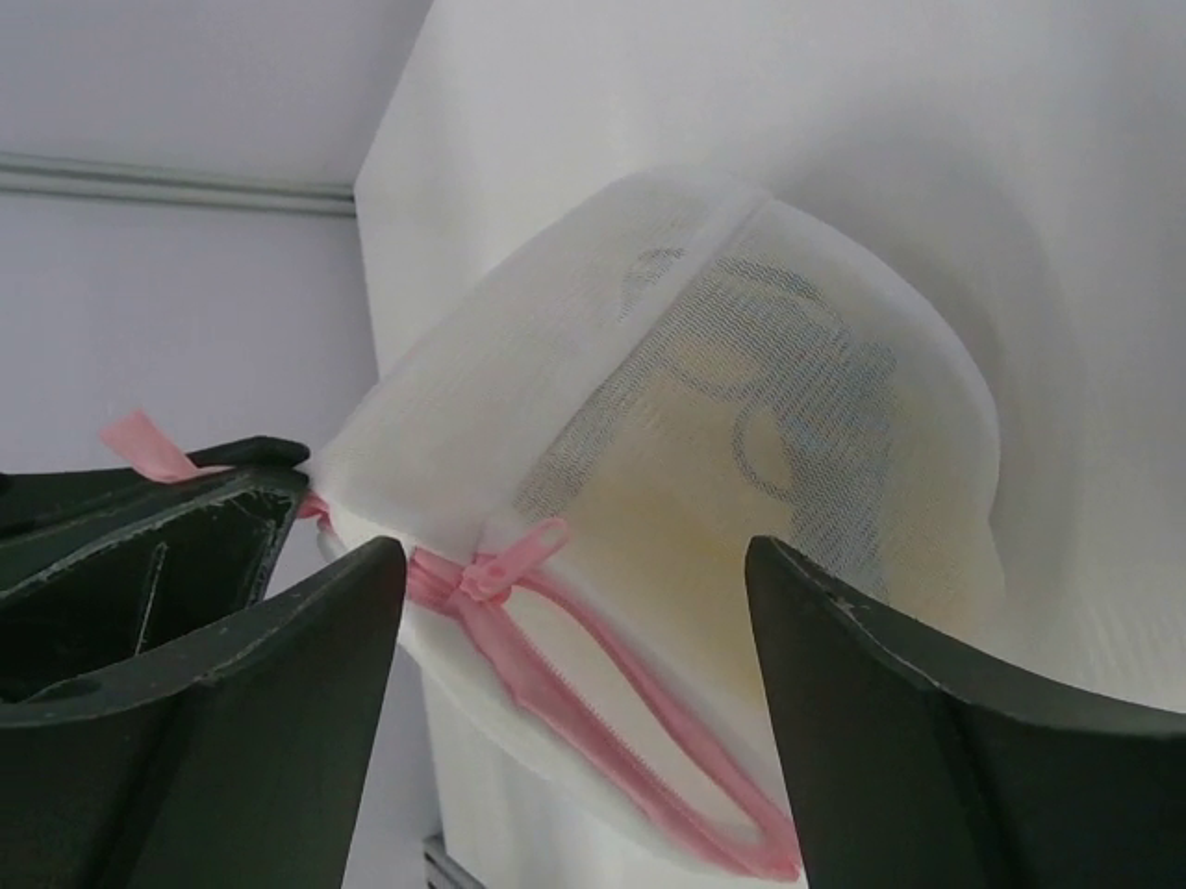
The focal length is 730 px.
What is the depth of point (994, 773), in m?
0.061
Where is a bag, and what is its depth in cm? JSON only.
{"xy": [690, 375], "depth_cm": 17.1}
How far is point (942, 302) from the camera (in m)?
0.214
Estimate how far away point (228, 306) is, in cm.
78.6
